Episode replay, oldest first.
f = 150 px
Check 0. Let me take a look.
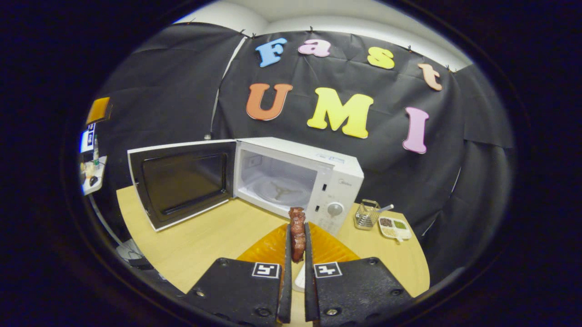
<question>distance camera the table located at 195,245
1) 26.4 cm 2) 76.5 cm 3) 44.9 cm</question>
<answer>1</answer>
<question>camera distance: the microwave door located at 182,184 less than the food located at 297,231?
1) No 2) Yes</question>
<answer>1</answer>
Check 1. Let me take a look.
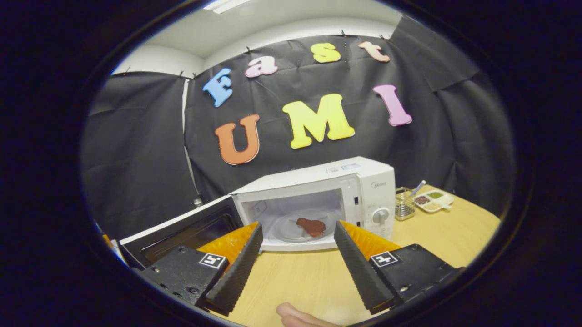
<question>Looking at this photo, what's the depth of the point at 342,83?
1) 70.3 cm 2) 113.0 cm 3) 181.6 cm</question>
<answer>1</answer>
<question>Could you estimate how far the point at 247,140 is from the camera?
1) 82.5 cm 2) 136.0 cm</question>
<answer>1</answer>
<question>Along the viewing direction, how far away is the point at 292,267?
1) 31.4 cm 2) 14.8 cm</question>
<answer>1</answer>
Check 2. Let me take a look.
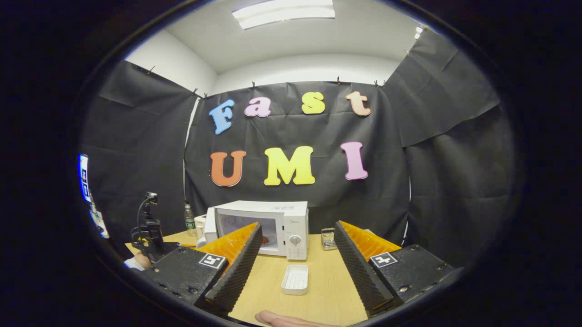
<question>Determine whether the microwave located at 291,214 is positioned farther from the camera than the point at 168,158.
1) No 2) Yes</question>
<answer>1</answer>
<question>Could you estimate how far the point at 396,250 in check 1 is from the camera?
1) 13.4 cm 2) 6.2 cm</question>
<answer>2</answer>
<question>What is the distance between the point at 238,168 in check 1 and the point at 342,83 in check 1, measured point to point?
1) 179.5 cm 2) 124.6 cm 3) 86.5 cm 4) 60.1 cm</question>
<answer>3</answer>
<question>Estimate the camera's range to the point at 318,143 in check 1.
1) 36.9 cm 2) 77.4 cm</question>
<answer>2</answer>
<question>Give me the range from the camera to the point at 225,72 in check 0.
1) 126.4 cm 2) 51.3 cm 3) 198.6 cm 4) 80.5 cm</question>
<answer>4</answer>
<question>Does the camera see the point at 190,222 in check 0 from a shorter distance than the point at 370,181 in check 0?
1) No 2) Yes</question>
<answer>2</answer>
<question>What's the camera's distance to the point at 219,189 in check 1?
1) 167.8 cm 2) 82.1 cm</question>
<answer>2</answer>
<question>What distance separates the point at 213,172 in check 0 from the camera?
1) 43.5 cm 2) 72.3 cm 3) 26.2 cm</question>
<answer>1</answer>
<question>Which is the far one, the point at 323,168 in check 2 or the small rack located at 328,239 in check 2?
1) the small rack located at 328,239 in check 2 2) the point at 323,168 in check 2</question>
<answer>2</answer>
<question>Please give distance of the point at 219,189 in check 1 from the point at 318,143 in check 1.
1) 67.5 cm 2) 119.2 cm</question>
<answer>1</answer>
